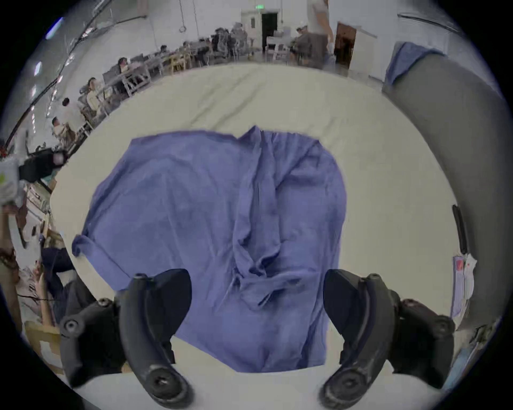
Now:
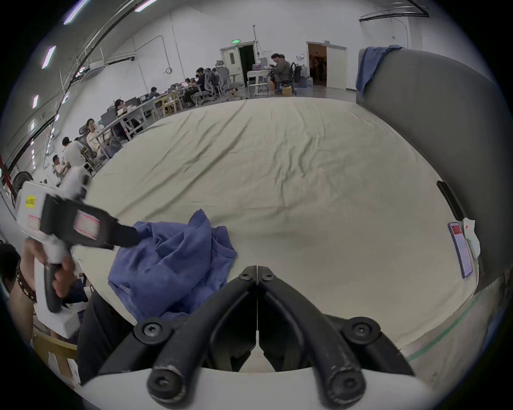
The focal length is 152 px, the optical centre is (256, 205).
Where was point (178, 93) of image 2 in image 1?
[189, 51]
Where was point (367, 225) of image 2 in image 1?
[378, 243]
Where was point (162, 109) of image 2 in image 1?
[171, 67]
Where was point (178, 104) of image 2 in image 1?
[188, 63]
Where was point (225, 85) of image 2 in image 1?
[241, 48]
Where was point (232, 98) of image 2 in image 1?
[246, 62]
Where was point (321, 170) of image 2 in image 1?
[338, 161]
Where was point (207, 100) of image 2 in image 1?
[220, 62]
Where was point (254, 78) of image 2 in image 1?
[274, 46]
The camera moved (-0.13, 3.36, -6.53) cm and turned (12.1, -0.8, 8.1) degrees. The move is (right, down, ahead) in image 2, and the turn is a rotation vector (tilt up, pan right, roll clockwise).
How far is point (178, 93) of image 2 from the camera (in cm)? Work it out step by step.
In image 1: (189, 51)
Lens distortion: too large to triangulate
Depth ≈ 371.0 cm
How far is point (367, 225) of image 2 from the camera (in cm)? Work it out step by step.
In image 1: (378, 243)
Lens distortion: too large to triangulate
Depth ≈ 24.3 cm
